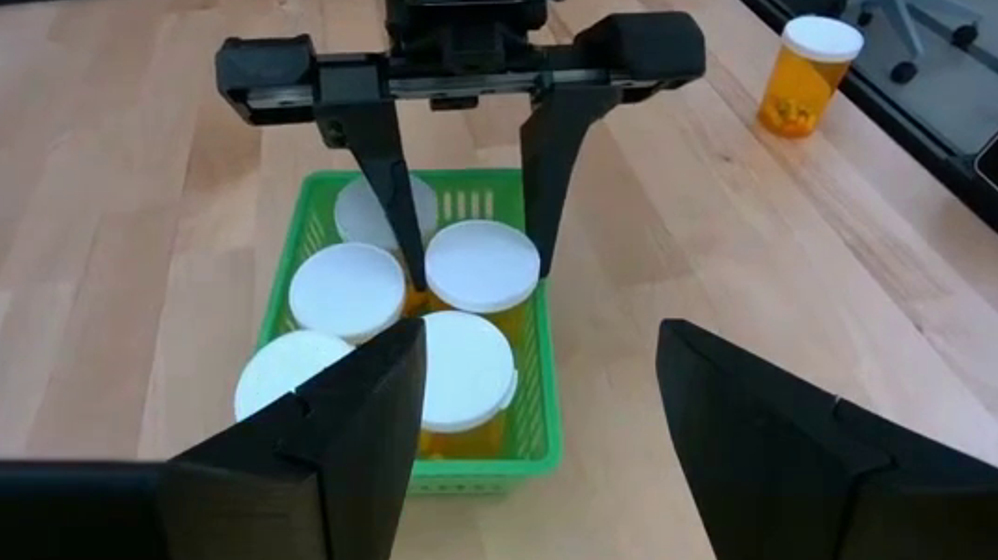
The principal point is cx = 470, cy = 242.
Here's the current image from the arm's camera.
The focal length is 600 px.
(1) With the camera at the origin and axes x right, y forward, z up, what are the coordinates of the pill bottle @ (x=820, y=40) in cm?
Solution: (21.7, 37.0, 12.5)
